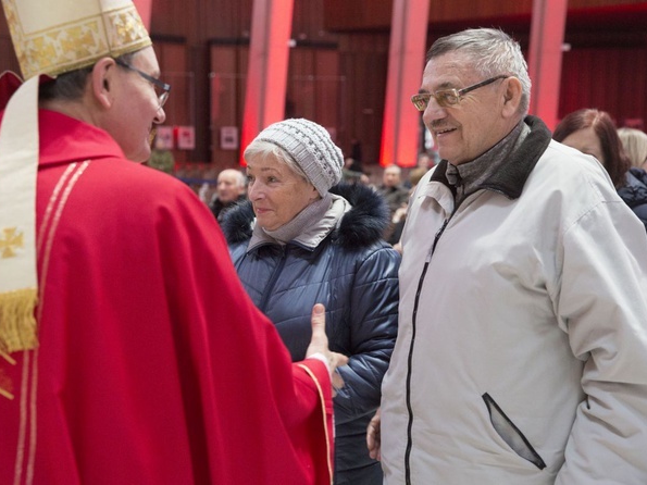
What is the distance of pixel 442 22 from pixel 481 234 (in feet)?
60.5

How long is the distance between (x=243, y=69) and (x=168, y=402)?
57.8 ft

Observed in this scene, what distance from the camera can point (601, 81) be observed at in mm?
21548

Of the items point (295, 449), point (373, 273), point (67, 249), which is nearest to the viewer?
point (67, 249)

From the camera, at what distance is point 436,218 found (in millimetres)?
2344

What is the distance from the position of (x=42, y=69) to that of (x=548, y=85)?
15.5 meters

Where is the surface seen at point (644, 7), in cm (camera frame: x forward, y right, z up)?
(1794, 664, 487)

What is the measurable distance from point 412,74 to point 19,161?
1508cm

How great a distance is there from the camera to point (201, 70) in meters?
18.7

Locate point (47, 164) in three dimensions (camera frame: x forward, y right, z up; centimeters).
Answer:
(168, -54, 15)

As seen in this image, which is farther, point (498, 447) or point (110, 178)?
point (498, 447)

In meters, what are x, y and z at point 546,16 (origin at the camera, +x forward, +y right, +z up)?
(16.42, 4.23, 4.28)

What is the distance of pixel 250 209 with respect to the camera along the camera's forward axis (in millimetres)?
3197

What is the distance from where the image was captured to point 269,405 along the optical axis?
178 cm

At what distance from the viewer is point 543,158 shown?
7.05 feet

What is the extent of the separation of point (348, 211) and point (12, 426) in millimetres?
1567

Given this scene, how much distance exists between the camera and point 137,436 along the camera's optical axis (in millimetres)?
1647

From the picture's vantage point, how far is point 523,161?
2.13 metres

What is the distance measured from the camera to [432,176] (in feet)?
8.00

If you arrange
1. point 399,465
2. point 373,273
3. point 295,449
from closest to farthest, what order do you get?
point 295,449, point 399,465, point 373,273

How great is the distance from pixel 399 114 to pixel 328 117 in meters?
3.57

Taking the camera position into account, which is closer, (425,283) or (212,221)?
(212,221)

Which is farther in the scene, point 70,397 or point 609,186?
point 609,186
